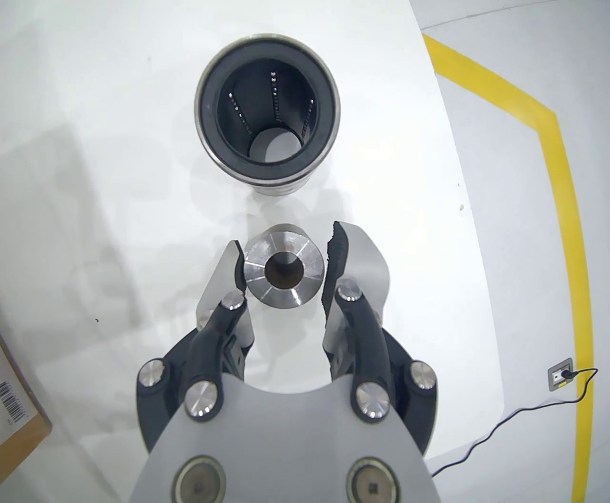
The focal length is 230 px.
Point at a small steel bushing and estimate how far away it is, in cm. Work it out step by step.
Pixel: (283, 272)
Edge pixels: (262, 233), (304, 303)
Span in pixels = √((304 − 262)² + (303 − 233)²) = 82 px
Actual span ≈ 3.7 cm
Distance = focal length × actual span / span in pixels = 230 × 3.7 / 82 = 10.4 cm
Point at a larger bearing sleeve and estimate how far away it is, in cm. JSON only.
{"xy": [266, 114], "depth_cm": 12.1}
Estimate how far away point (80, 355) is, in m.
0.163
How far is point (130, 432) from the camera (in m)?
0.174
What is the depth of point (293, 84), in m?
0.086
